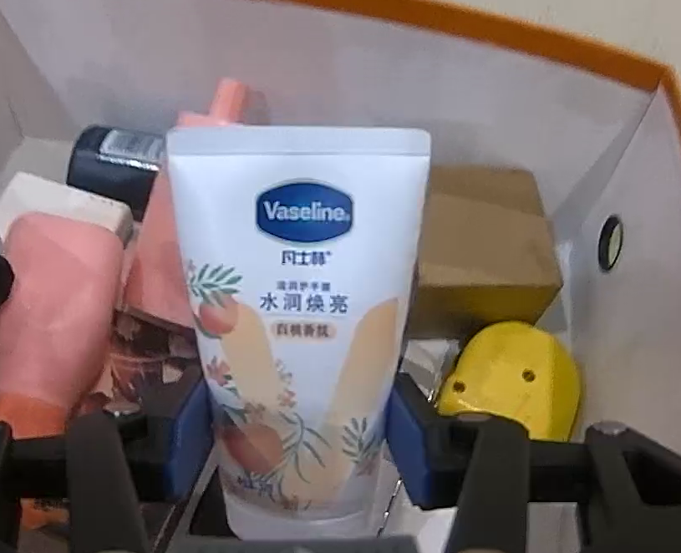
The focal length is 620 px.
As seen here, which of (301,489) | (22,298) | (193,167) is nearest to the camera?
(193,167)

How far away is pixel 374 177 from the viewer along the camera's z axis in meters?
0.112

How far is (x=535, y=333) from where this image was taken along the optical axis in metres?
0.229

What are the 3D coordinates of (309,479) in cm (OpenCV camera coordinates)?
(-0.6, 4.4, 13.2)

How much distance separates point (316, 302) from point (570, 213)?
0.176 metres

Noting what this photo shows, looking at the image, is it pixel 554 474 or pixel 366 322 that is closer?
pixel 554 474

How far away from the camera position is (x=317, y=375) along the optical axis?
0.408 ft

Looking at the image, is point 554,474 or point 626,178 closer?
point 554,474

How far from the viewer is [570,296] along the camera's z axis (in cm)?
26.0

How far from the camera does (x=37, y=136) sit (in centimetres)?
27.9

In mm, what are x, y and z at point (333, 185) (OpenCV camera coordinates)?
(-1, -16, 112)

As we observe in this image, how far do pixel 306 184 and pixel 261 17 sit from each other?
125 millimetres

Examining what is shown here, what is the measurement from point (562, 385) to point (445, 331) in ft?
0.164

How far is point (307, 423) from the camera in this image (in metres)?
0.128

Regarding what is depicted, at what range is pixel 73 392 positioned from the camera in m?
0.172

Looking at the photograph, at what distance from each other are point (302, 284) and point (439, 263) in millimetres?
108

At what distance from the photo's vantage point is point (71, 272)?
174 millimetres

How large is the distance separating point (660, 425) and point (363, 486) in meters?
0.095

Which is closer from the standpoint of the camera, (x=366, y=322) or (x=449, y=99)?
(x=366, y=322)

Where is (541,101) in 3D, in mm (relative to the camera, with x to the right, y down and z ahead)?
(75, -63, 218)

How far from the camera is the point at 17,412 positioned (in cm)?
15.9

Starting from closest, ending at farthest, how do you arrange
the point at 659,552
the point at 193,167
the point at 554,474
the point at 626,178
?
the point at 659,552, the point at 554,474, the point at 193,167, the point at 626,178

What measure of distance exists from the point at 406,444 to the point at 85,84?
0.214m
